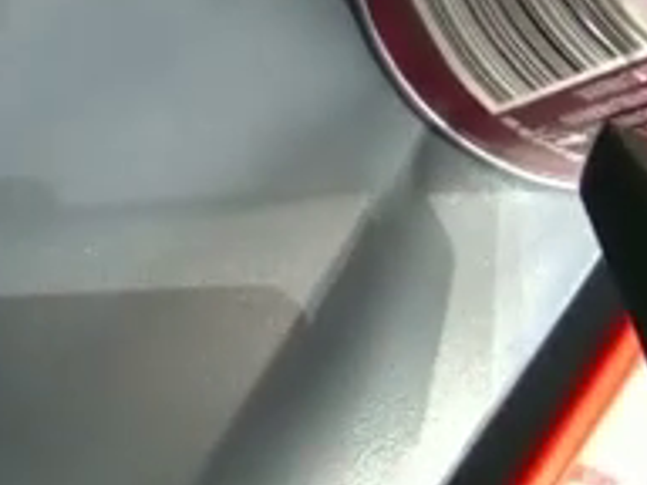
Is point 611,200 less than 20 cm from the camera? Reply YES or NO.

YES

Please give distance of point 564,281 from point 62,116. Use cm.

approximately 7.6 cm

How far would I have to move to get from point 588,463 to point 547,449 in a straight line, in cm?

approximately 0.7 cm

